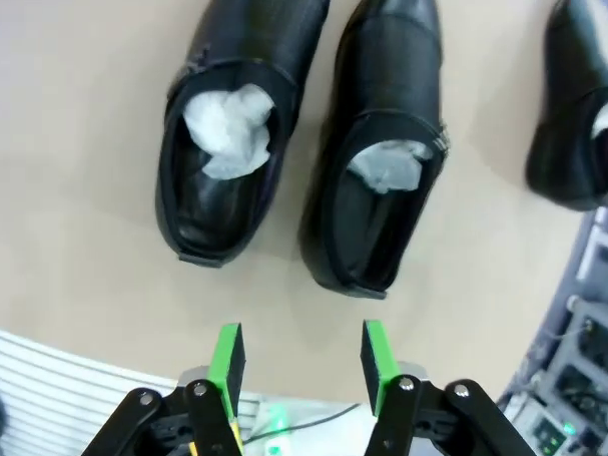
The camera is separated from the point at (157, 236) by 284 millimeters.
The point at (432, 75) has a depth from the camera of 238 millimeters.
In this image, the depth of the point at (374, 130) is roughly 205 millimeters.
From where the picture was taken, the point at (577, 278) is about 1602 millimeters away.
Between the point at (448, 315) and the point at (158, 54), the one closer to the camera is the point at (158, 54).
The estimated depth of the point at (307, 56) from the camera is 224 millimeters.
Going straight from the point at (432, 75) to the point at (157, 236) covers 249 millimeters.
